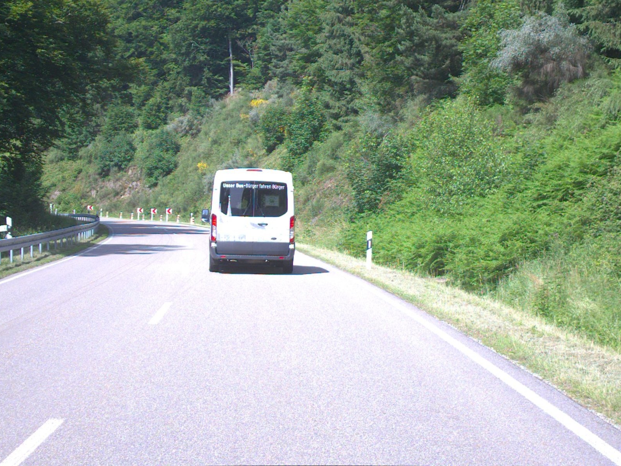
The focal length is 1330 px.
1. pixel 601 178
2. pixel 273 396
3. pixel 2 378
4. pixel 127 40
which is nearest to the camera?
pixel 273 396

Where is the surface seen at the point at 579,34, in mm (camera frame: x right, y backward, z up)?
(9274, -45929, 6801)

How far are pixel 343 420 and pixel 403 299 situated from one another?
13.1m

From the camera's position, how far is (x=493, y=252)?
2803 cm

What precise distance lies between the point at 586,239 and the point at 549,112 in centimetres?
1714

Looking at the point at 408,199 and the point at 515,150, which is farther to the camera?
the point at 408,199

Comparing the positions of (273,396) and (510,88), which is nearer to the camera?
(273,396)

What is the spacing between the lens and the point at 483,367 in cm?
1312

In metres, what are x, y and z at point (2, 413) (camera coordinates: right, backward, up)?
(-2.32, -10.01, -1.35)

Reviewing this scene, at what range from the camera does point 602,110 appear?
119 feet

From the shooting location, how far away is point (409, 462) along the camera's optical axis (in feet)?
26.8

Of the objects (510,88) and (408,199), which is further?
(510,88)

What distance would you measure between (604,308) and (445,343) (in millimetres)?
5425

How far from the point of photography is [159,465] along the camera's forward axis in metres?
8.01

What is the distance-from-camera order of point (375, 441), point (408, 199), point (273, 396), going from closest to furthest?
point (375, 441)
point (273, 396)
point (408, 199)

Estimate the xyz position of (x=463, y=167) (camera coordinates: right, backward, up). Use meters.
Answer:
(4.54, -39.41, 1.92)

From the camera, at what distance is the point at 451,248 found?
33880 mm

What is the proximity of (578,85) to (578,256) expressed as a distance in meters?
19.0

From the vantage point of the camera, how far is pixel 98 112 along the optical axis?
76178 millimetres

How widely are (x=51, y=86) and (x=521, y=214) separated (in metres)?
46.4

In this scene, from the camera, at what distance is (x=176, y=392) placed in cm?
1111

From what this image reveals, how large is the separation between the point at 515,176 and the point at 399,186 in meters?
14.7

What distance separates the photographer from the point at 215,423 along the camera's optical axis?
9621mm
